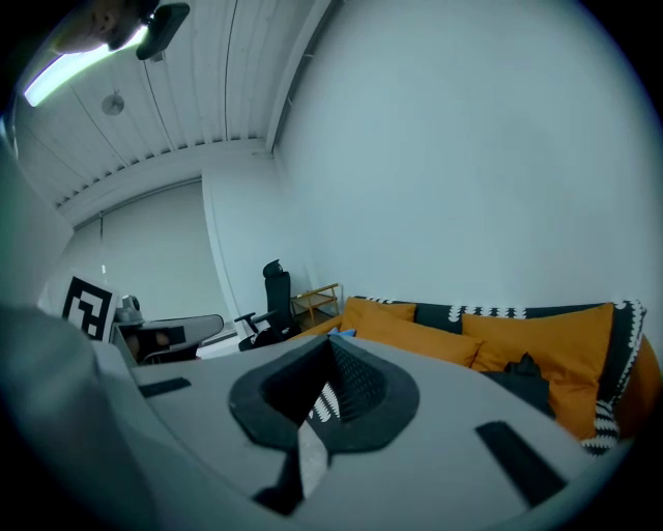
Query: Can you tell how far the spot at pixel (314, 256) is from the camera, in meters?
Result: 1.66 m
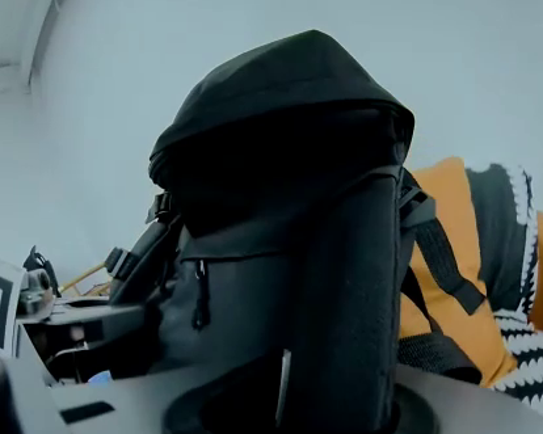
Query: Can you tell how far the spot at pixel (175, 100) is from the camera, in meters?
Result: 0.55 m
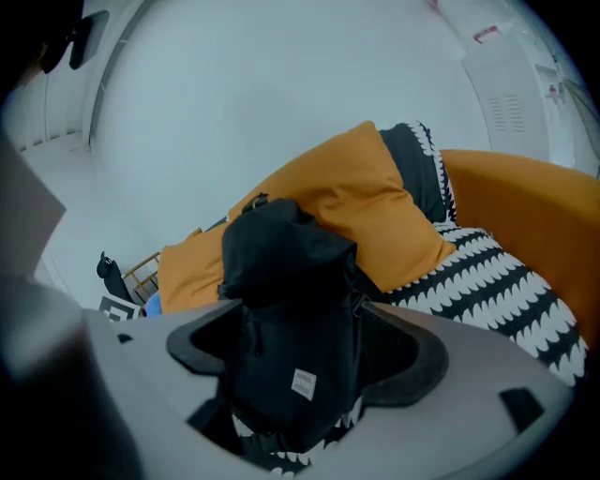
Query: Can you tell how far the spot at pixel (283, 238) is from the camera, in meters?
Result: 0.18 m
